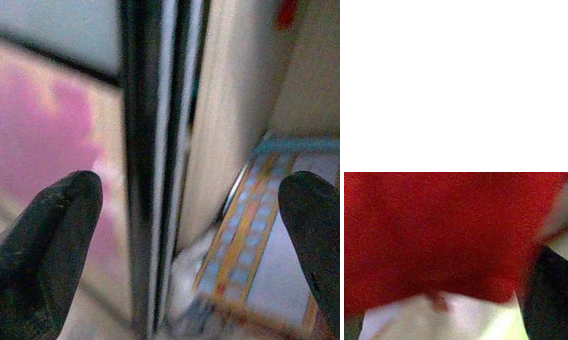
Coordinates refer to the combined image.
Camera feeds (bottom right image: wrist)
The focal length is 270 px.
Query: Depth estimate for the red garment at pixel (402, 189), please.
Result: ~5.5 centimeters
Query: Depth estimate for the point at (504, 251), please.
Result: ~6.6 centimeters
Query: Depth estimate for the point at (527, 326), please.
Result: ~9.2 centimeters
